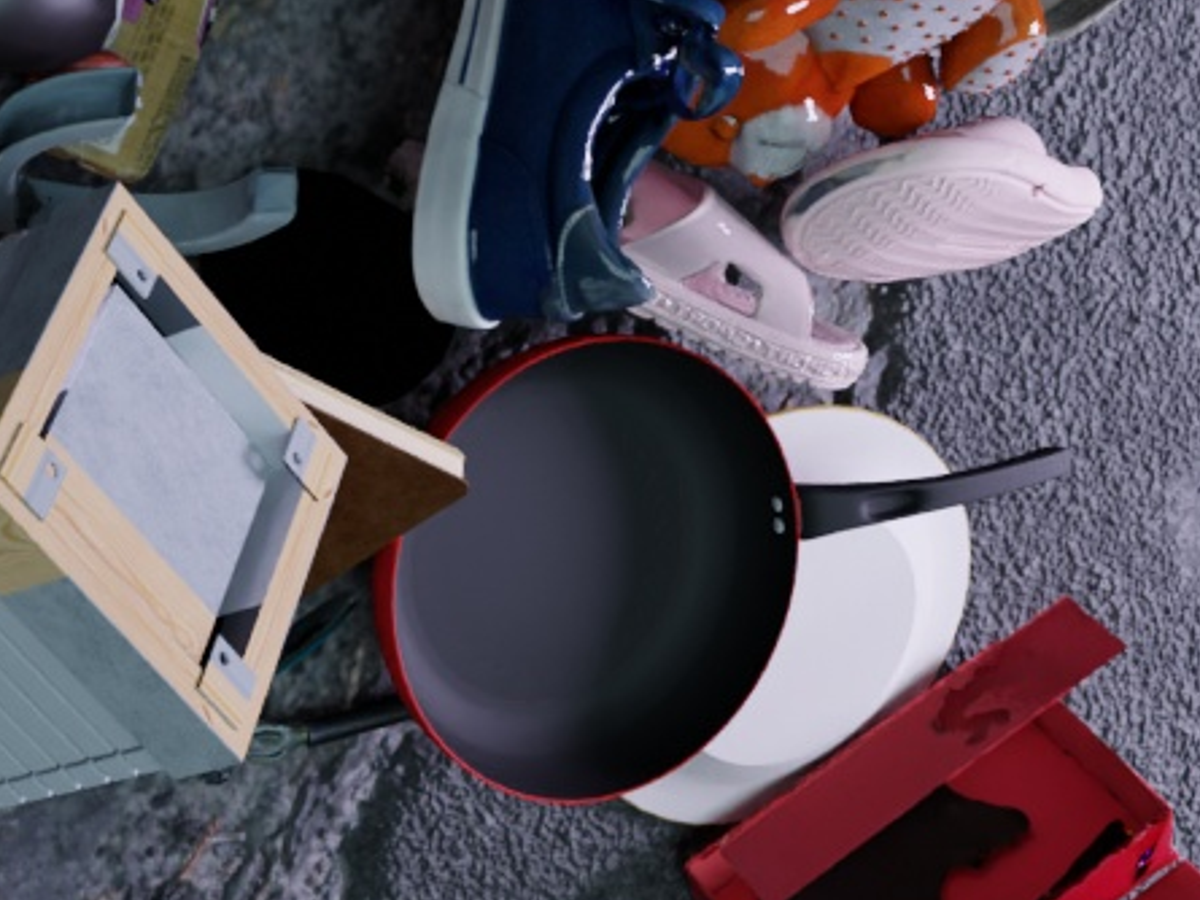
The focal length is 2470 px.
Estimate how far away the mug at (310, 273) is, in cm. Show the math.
Edges: (292, 173), (448, 353)
Real span parallel to the image plane ~ 10.0 cm
Apparent span = sqrt((448 - 292)**2 + (353 - 173)**2) = 238 px
Depth = focal length * real span / apparent span = 2470 * 10.0 / 238 = 103.8 cm
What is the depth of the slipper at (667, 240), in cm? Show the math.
Edges: (403, 143), (864, 371)
Real span parallel to the image plane ~ 22.6 cm
Apparent span = sqrt((864 - 403)**2 + (371 - 143)**2) = 514 px
Depth = focal length * real span / apparent span = 2470 * 22.6 / 514 = 108.6 cm
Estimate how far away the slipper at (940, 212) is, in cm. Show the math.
Edges: (784, 250), (1093, 171)
Real span parallel to the image plane ~ 14.4 cm
Apparent span = sqrt((1093 - 784)**2 + (250 - 171)**2) = 319 px
Depth = focal length * real span / apparent span = 2470 * 14.4 / 319 = 111.5 cm
